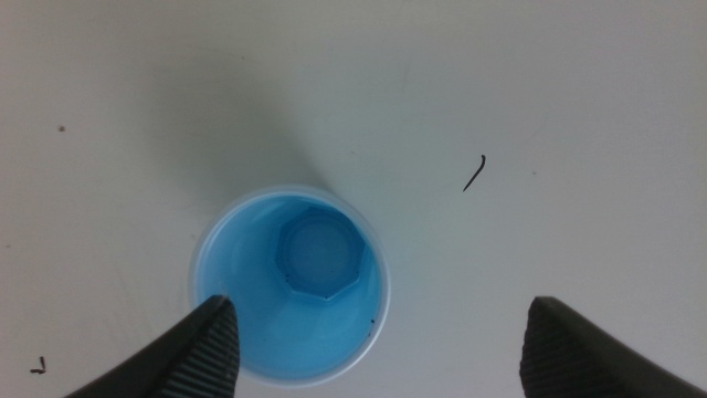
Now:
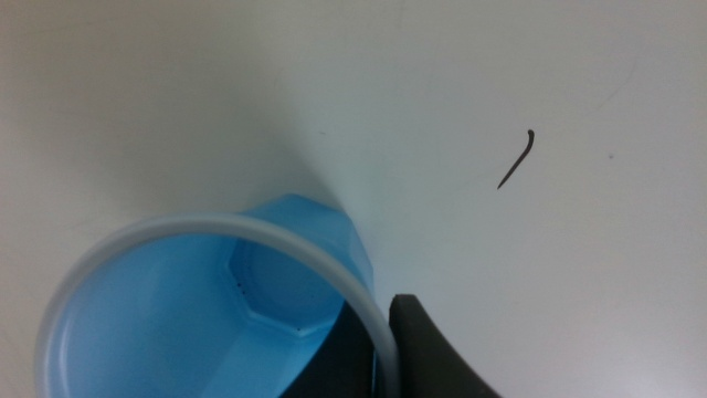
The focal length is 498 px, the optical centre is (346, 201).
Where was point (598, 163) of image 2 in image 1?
[526, 177]
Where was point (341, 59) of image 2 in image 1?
[365, 107]
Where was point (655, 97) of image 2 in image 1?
[560, 137]
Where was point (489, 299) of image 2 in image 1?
[457, 266]
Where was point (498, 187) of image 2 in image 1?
[463, 190]
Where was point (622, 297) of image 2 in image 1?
[546, 268]
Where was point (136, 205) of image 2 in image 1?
[226, 195]
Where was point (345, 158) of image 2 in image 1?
[364, 169]
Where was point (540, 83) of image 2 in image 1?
[488, 126]
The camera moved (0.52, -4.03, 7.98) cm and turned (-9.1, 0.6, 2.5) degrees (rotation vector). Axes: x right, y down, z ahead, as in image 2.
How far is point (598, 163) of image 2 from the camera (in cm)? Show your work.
Same point in image 1: (526, 177)
Lens distortion: small
Without the rotation = (526, 177) rotated by (9.1, -0.6, -2.5) degrees = (521, 89)
Shift in x = 521 - 598 = -77 px
Pixels from centre = 521 - 346 = 175 px
Depth = (focal length * move right - pixels from centre * move ahead) / shift = (498 * 0.52 - 175 * 7.98) / (-77) = (258.96 - 1396.5) / (-77) = -1137.54 / (-77) = 14.8 cm
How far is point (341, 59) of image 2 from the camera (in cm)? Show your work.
Same point in image 1: (365, 107)
Lens distortion: small
Without the rotation = (365, 107) rotated by (9.1, -0.6, -2.5) degrees = (354, 21)
Shift in y = 21 - 59 = -38 px
Pixels from centre = 21 - 201 = -180 px
Depth = (focal length * move down - pixels from centre * move ahead) / shift = (498 * (-4.03) - (-180) * 7.98) / (-38) = (-2006.94 - (-1436.4)) / (-38) = -570.54 / (-38) = 15.0 cm
